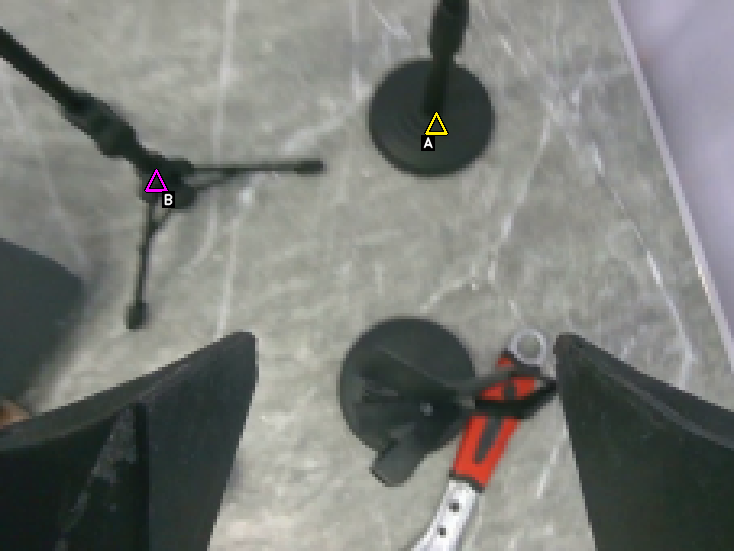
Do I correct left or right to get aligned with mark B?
left
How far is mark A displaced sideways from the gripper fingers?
1.7 centimeters right
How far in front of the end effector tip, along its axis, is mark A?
~30.1 centimeters
